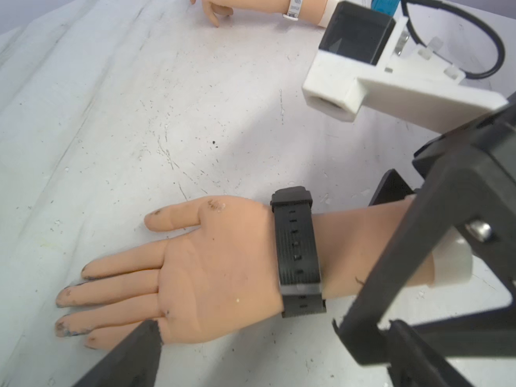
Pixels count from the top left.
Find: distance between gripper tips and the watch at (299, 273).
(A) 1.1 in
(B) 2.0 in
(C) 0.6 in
(B) 2.0 in
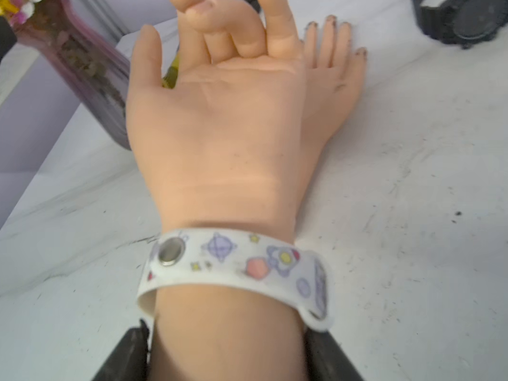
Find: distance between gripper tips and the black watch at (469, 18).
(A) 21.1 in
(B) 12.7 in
(B) 12.7 in
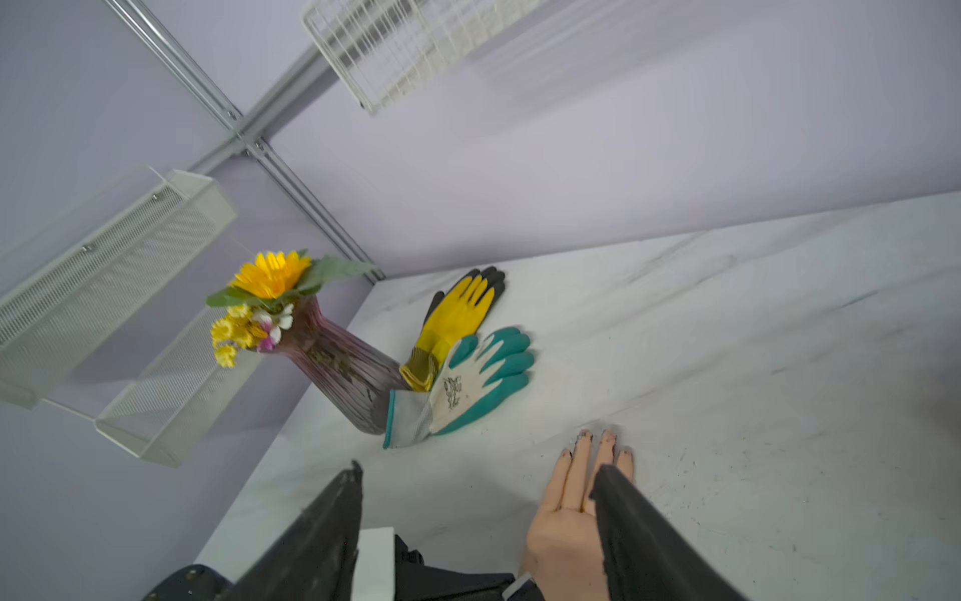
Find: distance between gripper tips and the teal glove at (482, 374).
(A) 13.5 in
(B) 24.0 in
(A) 13.5 in
